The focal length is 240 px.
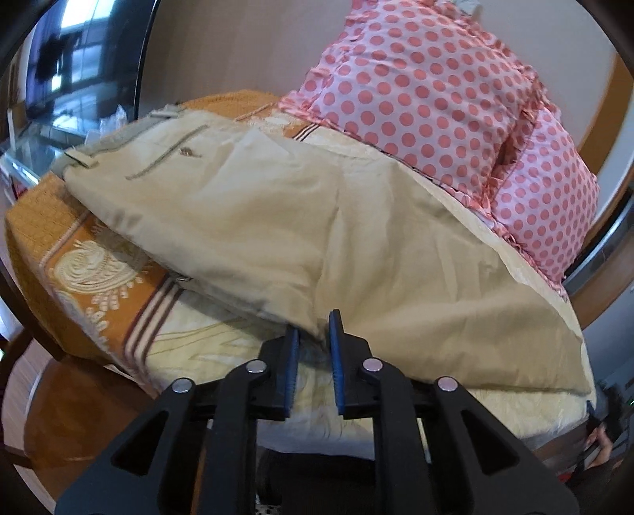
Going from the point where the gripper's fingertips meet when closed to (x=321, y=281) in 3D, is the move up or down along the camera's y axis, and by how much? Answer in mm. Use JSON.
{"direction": "up", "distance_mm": 21}

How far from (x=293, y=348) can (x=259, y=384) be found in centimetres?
2.4

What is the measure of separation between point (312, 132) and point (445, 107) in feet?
0.889

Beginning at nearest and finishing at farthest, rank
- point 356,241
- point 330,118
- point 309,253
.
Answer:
point 309,253
point 356,241
point 330,118

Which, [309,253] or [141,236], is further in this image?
[309,253]

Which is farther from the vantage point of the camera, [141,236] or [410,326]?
[410,326]

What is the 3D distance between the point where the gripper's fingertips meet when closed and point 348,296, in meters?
0.039

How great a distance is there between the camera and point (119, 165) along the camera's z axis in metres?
0.141

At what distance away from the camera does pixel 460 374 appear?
0.152 metres

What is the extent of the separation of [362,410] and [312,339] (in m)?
0.053

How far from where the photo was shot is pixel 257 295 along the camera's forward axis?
11.2 centimetres

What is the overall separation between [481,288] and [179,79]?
852 mm

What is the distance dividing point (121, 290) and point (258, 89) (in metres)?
0.605

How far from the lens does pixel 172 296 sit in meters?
0.118

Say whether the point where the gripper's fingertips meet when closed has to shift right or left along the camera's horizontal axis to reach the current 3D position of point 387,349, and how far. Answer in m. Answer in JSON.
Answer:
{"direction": "right", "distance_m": 0.045}

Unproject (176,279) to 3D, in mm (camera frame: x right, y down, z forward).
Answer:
(-78, 12, 121)

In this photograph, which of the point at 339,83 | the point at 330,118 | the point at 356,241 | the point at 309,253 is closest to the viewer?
the point at 309,253

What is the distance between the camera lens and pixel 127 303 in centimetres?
10.3

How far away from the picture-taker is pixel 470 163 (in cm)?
40.4

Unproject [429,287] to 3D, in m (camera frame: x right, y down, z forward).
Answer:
(0.102, 0.027, 0.204)

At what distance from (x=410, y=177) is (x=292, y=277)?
0.246 metres

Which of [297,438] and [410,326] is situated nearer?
[297,438]

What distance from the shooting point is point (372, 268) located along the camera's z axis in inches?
7.25

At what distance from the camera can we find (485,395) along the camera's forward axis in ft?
0.476

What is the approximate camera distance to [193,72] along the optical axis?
1.558ft

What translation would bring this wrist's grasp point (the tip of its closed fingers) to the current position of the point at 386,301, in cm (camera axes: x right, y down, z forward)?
(5.2, -0.3, 4.4)

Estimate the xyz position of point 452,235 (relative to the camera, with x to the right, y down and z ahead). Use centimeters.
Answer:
(17.3, -3.0, 27.7)
